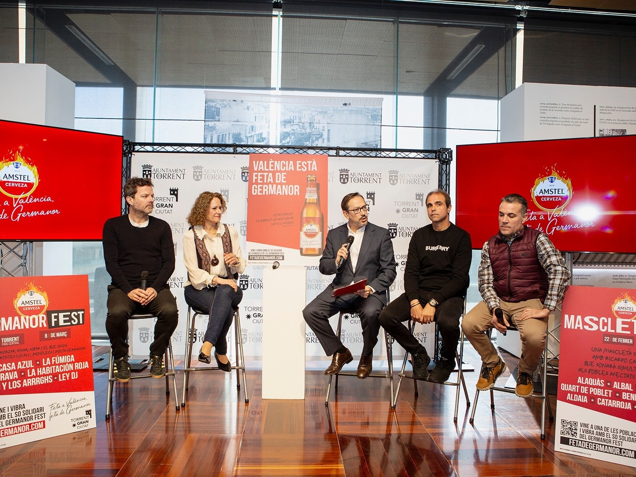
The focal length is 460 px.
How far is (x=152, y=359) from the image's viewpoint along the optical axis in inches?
117

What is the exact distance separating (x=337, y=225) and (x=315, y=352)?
1.17 meters

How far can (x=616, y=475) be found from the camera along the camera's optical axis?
207 centimetres

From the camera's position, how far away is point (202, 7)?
5.31m

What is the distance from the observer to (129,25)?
17.3 feet

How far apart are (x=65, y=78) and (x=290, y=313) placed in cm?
330

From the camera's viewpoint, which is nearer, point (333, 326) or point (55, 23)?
point (333, 326)

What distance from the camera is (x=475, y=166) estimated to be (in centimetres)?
378

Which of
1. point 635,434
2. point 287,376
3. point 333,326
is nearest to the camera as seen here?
point 635,434

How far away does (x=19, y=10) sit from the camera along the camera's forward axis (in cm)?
520

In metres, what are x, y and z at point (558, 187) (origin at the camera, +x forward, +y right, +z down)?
(3.53, 1.87, -0.40)

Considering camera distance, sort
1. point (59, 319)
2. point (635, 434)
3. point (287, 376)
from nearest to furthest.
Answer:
point (635, 434) → point (59, 319) → point (287, 376)

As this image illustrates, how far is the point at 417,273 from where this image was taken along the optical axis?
3.21m

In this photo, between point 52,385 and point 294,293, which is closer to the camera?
point 52,385

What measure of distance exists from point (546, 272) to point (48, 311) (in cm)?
288

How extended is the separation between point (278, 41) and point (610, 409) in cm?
477

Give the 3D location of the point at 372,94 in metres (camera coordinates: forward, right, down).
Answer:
(5.30, 0.63, -1.67)

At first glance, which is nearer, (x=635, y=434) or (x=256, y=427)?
(x=635, y=434)

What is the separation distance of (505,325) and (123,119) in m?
4.41

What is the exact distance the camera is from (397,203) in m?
4.12

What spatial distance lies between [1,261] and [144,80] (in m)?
2.60

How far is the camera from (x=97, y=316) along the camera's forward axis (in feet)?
16.6

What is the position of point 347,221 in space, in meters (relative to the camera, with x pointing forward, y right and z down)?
(4.09, 0.27, -0.15)
